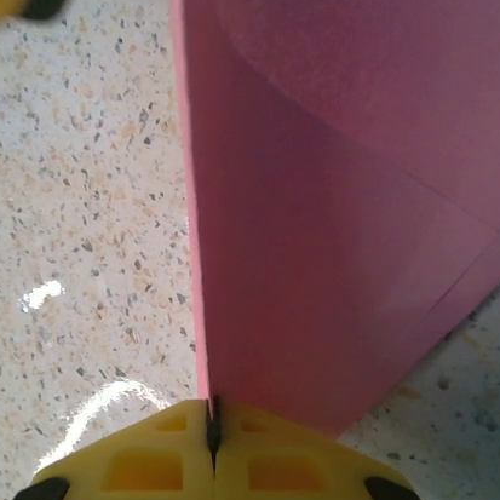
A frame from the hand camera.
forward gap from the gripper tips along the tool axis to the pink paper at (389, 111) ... 2.0 cm
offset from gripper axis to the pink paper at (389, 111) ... 3.1 cm to the right, 5.7 cm up
